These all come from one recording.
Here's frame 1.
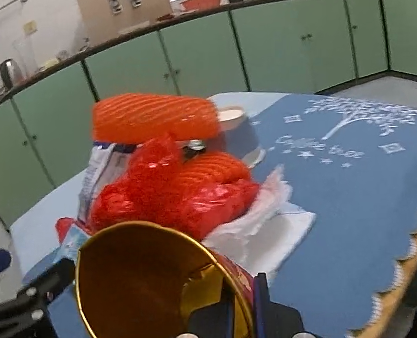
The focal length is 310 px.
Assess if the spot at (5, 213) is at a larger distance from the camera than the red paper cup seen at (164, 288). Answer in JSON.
{"estimate": true}
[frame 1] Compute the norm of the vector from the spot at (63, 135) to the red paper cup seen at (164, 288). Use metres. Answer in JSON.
{"estimate_m": 1.661}
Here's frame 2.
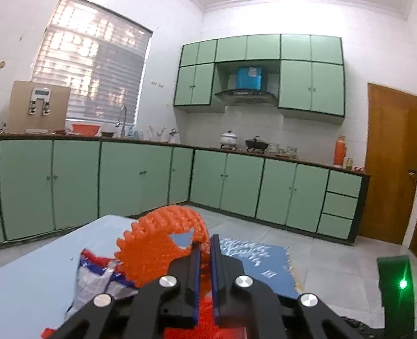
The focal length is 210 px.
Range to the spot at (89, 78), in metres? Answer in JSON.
{"estimate_m": 1.841}
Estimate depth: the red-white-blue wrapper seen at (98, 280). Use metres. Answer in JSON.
{"estimate_m": 0.184}
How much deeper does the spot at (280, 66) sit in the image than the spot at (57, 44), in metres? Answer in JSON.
{"estimate_m": 0.861}
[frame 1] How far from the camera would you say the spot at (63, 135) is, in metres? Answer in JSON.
{"estimate_m": 1.576}
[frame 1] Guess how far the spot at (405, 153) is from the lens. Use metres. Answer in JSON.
{"estimate_m": 0.304}
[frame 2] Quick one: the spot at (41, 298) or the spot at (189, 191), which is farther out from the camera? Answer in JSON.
{"estimate": "spot at (189, 191)"}
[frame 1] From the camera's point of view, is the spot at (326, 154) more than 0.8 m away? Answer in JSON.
{"estimate": false}
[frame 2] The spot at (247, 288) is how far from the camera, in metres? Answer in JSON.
{"estimate_m": 0.066}
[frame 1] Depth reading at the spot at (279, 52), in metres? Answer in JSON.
{"estimate_m": 1.851}
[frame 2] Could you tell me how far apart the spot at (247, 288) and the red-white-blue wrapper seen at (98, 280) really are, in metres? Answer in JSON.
{"estimate_m": 0.196}
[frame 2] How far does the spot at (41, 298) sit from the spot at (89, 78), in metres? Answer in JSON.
{"estimate_m": 2.272}
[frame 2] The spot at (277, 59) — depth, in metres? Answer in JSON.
{"estimate_m": 2.272}
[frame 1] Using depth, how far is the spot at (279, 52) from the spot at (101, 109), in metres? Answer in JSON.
{"estimate_m": 1.813}
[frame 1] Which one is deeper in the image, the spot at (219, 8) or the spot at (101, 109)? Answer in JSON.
{"estimate": "spot at (219, 8)"}
